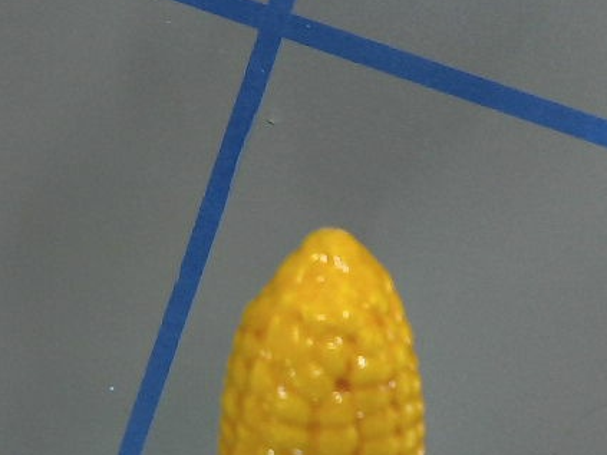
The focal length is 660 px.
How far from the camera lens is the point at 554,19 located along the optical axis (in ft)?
0.875

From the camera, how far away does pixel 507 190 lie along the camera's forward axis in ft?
0.910

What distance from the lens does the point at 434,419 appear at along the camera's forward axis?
0.293 metres

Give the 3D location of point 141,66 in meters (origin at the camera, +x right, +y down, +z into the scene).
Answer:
(-0.067, -0.066, 0.269)

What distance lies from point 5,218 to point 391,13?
184mm

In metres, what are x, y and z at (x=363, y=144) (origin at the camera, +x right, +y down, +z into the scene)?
(0.024, -0.034, 0.274)

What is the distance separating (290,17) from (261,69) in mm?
23

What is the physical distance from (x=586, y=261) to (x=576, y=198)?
0.088 feet

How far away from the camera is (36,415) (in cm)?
29.4

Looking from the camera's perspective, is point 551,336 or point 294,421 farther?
point 551,336

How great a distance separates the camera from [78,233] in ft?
0.919

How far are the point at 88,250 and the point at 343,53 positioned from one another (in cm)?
13.6

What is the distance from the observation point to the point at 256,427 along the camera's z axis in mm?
144

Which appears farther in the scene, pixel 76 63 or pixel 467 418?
pixel 467 418

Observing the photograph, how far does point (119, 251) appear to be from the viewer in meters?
0.282

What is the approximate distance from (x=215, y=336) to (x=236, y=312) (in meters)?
0.014

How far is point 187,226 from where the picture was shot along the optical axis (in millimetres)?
280

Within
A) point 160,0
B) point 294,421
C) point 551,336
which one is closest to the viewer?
point 294,421

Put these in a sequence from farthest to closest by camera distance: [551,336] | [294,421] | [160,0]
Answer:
[551,336] > [160,0] > [294,421]

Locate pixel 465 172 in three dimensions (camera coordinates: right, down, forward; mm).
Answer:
(66, -22, 276)

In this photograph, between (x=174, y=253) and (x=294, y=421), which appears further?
(x=174, y=253)

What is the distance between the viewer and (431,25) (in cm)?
26.6

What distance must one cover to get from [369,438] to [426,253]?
0.488 ft
